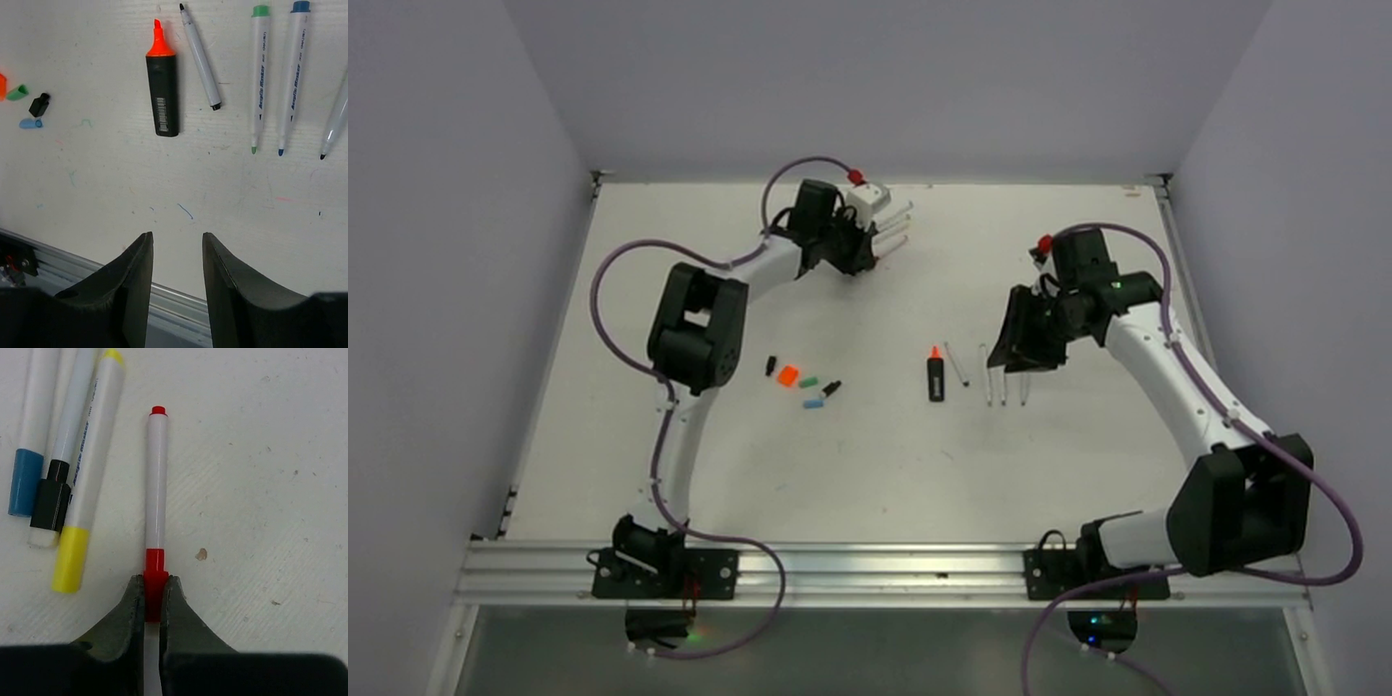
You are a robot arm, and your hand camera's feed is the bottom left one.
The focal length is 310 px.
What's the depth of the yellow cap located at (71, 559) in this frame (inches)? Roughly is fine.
6 in
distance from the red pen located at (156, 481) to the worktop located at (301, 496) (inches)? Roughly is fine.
3 in
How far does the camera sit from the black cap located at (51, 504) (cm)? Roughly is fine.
14 cm
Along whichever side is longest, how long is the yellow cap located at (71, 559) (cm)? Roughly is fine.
3 cm
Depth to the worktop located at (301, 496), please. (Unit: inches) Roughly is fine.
7 in
